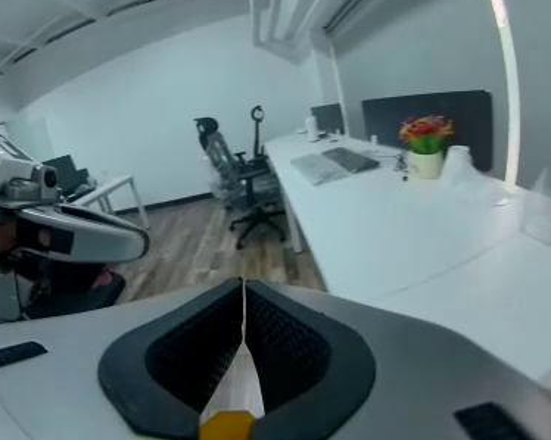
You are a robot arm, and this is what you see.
### Say which is nearer to the lens: the spot at (323,46) or the spot at (123,55).
The spot at (323,46).

### Distance of the spot at (327,78) relative to the spot at (425,293) (metres)? Round it.
2.3 meters.

### Camera distance of the spot at (327,78) (metres)? Round it.
2.0 meters.

### is the spot at (399,256) more distant from the lens than the spot at (425,293)
Yes.

### Tell me the distance from the viewpoint to the spot at (217,78). Answer in metres. Round it.
2.5 meters.

### Find the depth of the spot at (240,66). Answer in metres. Round it.
2.5 meters.

